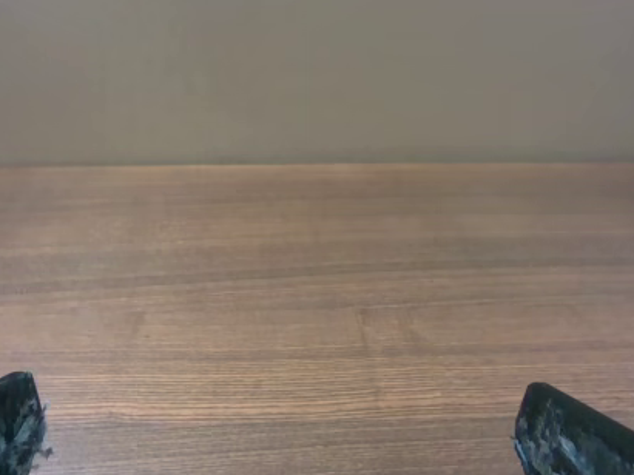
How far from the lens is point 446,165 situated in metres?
0.633

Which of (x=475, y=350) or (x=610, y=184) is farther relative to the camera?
(x=610, y=184)

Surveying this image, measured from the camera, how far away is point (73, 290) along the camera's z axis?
1.282ft

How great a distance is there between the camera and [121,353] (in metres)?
0.336

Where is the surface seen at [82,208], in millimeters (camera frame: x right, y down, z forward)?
(-245, -30, 506)

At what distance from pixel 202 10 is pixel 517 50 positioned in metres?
0.364

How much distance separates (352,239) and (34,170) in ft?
1.316

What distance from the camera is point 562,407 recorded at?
0.279ft

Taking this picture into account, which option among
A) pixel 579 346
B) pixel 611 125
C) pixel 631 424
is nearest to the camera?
pixel 631 424

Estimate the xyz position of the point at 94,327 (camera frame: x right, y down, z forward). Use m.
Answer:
(-0.163, 0.066, 0.357)

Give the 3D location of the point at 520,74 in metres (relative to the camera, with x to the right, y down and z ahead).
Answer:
(0.242, -0.195, 0.608)

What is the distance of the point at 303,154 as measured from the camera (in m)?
0.635

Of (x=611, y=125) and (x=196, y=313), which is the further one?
(x=611, y=125)

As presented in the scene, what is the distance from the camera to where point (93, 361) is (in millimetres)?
327

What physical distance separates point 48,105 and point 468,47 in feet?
1.631

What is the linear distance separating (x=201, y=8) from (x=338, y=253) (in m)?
0.313

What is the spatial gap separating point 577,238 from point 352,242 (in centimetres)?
21.9

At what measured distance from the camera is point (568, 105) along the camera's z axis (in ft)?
2.079

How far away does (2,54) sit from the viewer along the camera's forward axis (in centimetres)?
53.3

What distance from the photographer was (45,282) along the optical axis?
1.309 ft

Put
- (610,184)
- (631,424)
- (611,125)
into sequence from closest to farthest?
1. (631,424)
2. (610,184)
3. (611,125)

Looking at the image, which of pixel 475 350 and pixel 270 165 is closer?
pixel 475 350

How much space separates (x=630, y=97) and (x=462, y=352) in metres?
0.476
